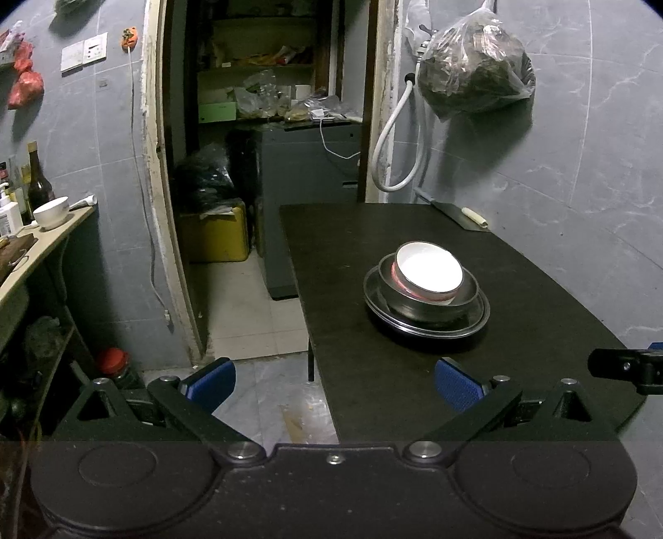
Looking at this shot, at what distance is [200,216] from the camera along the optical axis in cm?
166.5

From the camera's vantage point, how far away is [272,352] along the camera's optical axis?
1313 mm

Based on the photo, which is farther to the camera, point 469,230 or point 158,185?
point 158,185

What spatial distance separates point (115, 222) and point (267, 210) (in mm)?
685

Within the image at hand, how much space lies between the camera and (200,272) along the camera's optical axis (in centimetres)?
181.1

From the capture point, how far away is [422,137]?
2.897 feet

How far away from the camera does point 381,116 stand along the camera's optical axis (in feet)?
2.940

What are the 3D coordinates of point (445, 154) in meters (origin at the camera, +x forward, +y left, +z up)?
(0.811, -0.325, 0.378)

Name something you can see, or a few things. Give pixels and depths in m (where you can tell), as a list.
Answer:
- steel bowl (431, 309): 0.327 m
- filled plastic bag (473, 71): 0.459 m
- cleaver (460, 214): 0.747 m
- counter (37, 253)
- pink band (400, 284)
- black table (518, 353): 0.335 m

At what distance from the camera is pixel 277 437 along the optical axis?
971 millimetres

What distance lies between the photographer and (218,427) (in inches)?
2.64

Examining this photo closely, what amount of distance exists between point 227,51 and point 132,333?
1.781 meters

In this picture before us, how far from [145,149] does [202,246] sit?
1.102 meters

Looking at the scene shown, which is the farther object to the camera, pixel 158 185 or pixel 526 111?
pixel 158 185

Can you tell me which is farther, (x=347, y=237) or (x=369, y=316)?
(x=347, y=237)

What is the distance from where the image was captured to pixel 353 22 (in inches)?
49.62

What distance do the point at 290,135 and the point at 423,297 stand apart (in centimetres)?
109.3

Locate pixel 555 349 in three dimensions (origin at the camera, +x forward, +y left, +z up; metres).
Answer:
(0.337, -0.301, -0.090)
